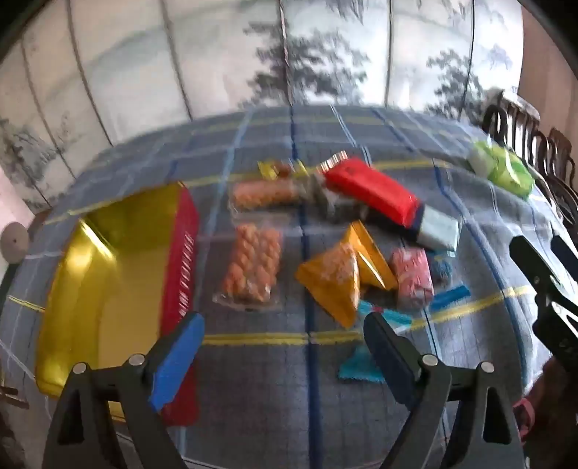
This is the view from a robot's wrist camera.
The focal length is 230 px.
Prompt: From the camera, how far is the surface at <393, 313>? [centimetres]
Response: 16 cm

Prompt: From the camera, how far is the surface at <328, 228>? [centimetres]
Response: 23 cm

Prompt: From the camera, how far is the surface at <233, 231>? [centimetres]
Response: 23 cm

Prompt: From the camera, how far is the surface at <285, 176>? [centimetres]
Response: 27 cm

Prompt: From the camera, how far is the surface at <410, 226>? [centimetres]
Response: 21 cm

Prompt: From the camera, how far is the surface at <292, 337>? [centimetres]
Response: 16 cm

